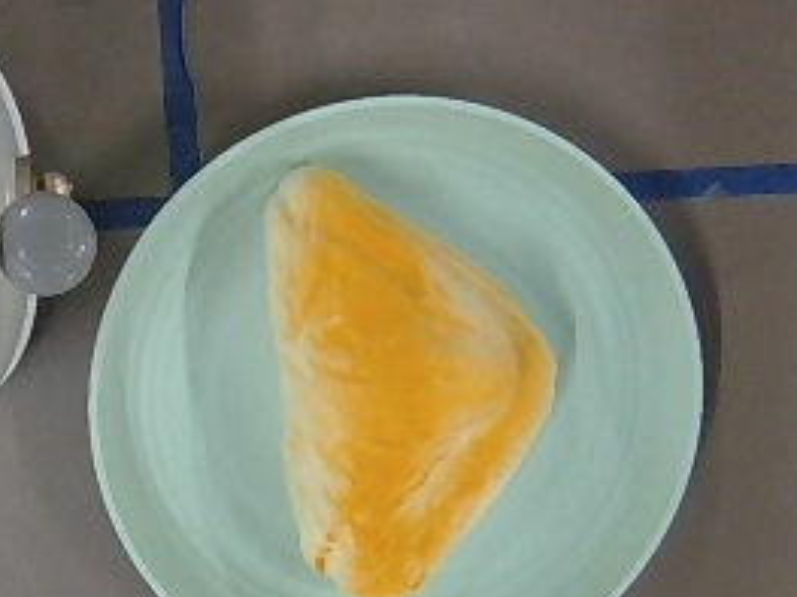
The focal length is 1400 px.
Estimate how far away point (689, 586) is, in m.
0.497
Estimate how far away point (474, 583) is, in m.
0.485
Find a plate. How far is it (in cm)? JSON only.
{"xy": [186, 410], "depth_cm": 47.3}
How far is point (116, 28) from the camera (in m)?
0.456
